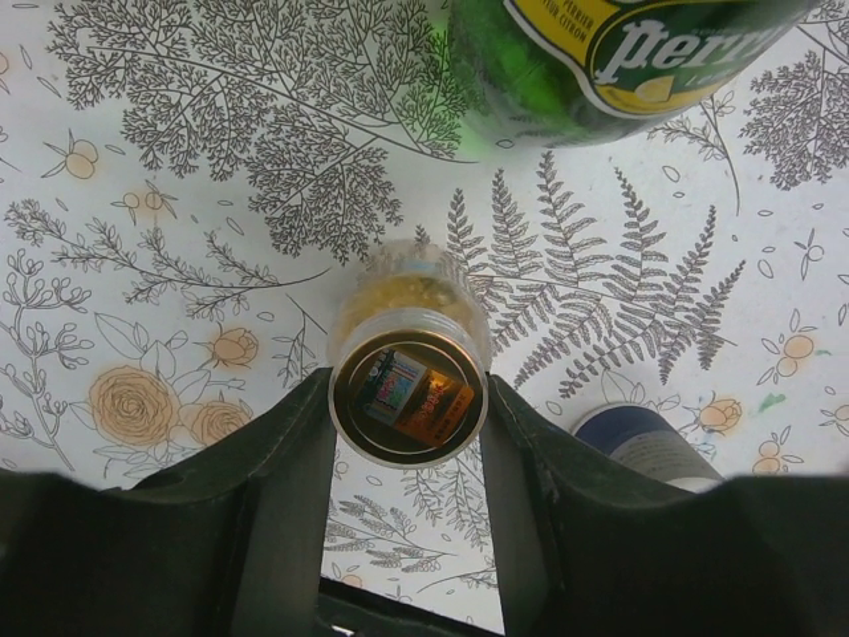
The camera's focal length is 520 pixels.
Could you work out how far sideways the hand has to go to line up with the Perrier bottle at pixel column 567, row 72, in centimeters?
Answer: 3.0 centimeters to the right
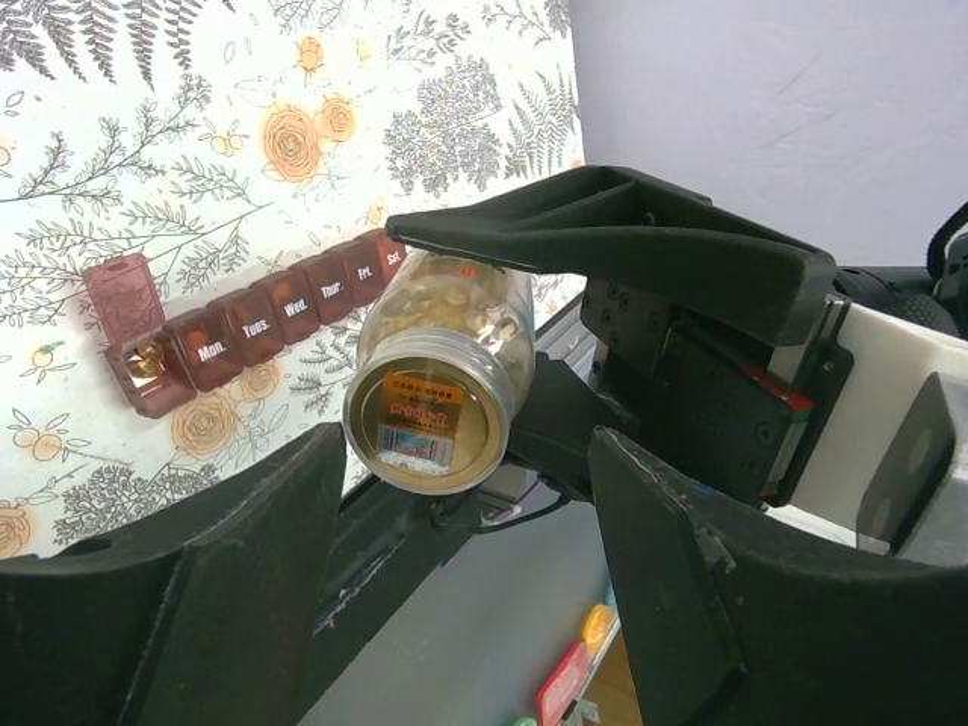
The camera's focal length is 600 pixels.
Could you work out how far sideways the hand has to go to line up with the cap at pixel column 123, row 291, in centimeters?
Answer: 15.7 centimeters to the left
